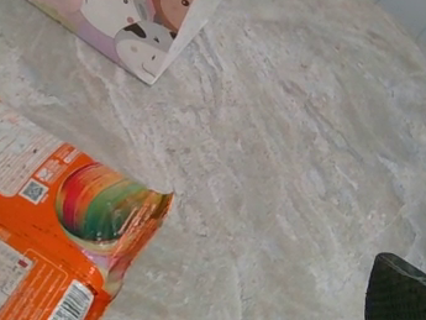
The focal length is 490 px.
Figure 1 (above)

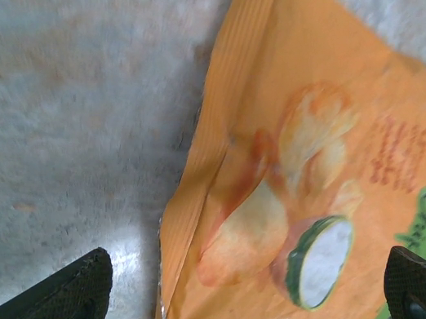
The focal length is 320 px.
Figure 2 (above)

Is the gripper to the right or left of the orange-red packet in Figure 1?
right
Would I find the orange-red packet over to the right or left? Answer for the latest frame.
right
